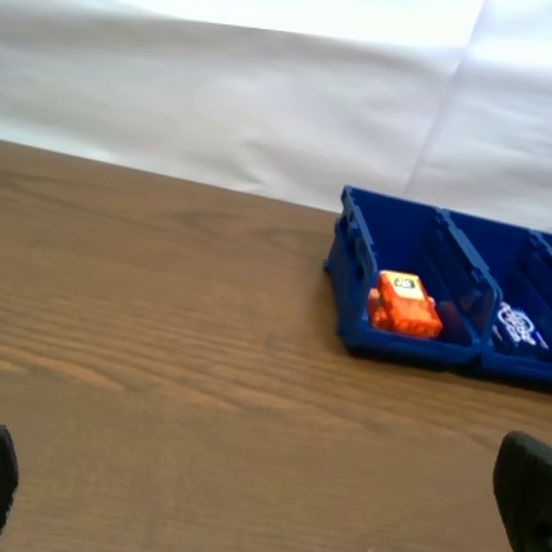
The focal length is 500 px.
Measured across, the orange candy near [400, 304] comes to 5 centimeters.
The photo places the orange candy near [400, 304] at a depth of 39 centimeters.
